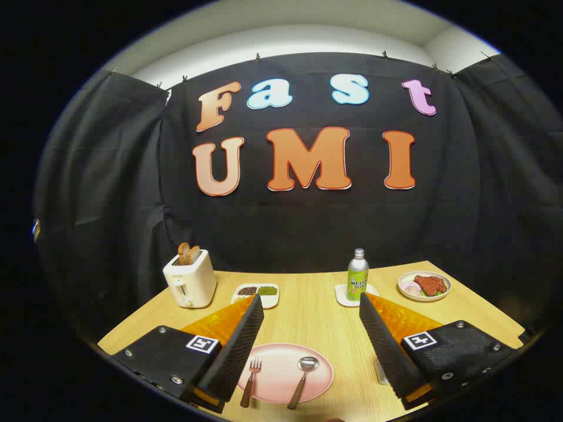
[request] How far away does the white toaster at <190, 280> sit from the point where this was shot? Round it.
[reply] Roughly 48 cm from the viewpoint.
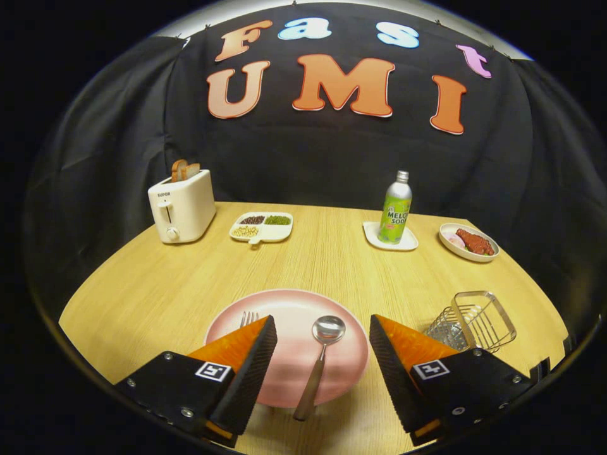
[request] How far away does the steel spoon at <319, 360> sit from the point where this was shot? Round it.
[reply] Roughly 20 cm from the viewpoint.
